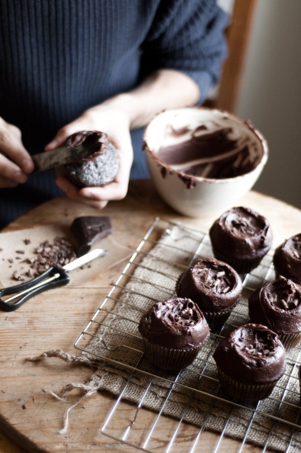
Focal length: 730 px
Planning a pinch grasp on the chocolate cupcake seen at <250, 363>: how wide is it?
72 mm

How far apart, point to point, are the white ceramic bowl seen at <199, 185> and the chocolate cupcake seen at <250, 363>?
268 mm

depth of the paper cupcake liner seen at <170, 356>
737 mm

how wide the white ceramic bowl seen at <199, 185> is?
155 mm

